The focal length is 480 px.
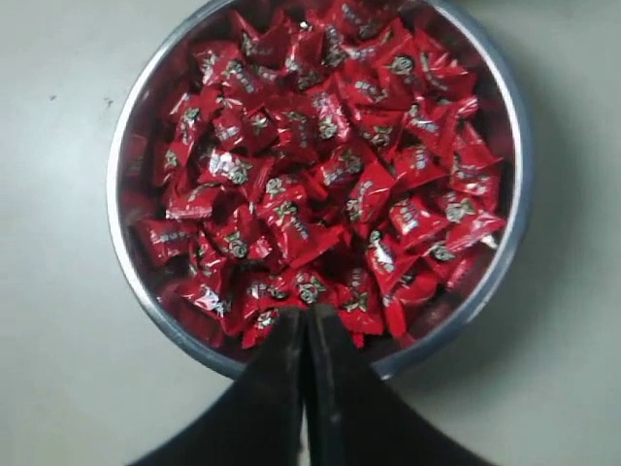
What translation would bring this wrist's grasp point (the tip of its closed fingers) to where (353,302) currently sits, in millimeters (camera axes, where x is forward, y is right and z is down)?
(132, 24, 15)

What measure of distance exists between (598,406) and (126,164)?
0.283 meters

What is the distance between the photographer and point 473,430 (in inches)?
9.56

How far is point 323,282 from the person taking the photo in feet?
0.816

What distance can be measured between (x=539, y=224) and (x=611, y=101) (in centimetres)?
7.6

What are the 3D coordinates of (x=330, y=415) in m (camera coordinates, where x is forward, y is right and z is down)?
(0.071, 0.003, 0.030)

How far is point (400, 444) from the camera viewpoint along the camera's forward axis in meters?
0.063

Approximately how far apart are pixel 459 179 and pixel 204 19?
0.586 ft

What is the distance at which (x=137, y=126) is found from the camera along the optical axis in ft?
0.969

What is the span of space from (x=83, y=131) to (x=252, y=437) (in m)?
0.333

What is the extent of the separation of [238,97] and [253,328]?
0.443ft

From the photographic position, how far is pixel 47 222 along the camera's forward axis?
0.341 meters

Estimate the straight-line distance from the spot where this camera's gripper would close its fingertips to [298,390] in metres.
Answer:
0.039

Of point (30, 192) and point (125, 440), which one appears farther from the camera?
point (30, 192)

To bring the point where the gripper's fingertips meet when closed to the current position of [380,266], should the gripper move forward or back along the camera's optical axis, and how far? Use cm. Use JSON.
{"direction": "forward", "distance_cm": 13.3}

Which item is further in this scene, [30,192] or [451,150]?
[30,192]

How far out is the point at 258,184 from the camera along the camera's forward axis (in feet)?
0.910

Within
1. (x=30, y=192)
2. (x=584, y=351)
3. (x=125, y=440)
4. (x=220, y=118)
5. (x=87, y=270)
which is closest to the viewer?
(x=584, y=351)

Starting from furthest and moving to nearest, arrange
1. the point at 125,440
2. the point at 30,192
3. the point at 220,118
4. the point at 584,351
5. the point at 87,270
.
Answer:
the point at 30,192, the point at 87,270, the point at 125,440, the point at 220,118, the point at 584,351

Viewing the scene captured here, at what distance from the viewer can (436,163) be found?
259 millimetres

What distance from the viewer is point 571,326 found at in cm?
24.0

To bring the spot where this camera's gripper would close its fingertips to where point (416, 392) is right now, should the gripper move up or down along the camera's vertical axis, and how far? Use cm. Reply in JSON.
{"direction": "down", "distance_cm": 6.3}

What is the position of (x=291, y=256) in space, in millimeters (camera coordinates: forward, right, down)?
(250, -9, 23)

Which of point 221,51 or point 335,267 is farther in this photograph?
point 221,51

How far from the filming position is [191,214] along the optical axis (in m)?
0.261

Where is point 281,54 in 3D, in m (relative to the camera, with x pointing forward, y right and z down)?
(0.296, -0.017, -0.098)

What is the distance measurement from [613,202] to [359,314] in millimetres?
141
